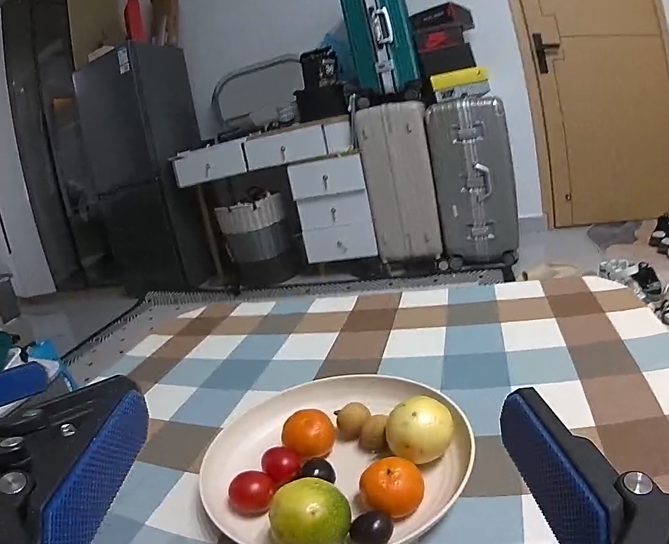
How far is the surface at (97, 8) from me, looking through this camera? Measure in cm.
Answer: About 268.9 cm.
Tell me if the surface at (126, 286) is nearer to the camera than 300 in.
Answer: yes
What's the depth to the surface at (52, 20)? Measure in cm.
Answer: Around 254.9 cm.
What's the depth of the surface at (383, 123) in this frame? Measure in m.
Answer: I'd estimate 2.050 m.
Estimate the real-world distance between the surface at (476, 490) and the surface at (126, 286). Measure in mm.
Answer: 3250 mm
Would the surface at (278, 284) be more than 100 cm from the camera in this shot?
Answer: yes
